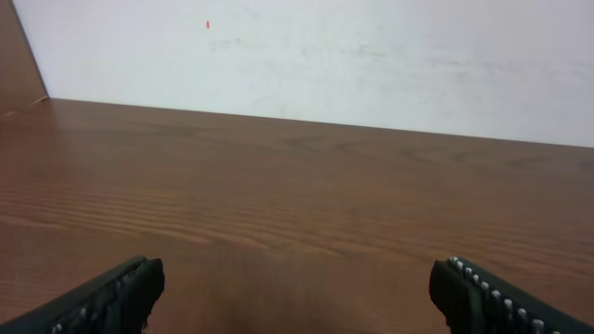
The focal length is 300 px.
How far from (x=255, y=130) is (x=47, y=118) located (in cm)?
37.5

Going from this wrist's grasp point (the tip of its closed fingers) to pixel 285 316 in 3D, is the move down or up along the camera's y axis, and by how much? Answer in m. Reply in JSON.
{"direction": "down", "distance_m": 0.094}

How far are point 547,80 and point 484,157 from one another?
0.634 ft

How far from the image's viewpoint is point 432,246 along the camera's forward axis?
34.1 centimetres

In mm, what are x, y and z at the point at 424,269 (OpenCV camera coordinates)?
(130, 106, 311)

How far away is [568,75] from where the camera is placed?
0.549m

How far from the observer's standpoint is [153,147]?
0.479 m

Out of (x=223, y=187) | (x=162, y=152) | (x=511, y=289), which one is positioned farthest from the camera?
(x=162, y=152)

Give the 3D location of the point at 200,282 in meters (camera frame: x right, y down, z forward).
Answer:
(-0.091, 0.107, 0.278)

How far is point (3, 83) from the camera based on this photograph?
53.1 centimetres

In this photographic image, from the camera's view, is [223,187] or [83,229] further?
[223,187]

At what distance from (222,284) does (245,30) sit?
0.436 metres

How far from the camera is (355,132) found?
0.587 meters

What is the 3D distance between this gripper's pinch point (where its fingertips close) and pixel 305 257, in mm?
227

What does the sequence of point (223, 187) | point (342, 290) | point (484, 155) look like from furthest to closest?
point (484, 155), point (223, 187), point (342, 290)

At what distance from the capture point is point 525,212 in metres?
0.409

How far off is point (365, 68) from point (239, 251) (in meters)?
0.410

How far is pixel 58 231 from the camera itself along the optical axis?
316 millimetres

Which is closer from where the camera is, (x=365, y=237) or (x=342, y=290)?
(x=342, y=290)

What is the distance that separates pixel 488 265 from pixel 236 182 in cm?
31.8

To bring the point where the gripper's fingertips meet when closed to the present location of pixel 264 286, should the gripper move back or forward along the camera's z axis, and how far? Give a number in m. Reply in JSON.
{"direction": "forward", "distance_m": 0.185}

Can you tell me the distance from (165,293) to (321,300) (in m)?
0.139

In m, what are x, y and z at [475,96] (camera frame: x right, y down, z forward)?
(0.339, -0.138, 0.577)

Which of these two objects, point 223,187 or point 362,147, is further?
point 362,147

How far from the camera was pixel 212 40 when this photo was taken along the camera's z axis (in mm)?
546

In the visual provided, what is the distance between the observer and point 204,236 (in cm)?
32.8

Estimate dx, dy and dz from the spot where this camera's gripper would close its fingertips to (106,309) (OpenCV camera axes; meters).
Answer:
(-0.043, -0.002, -0.028)
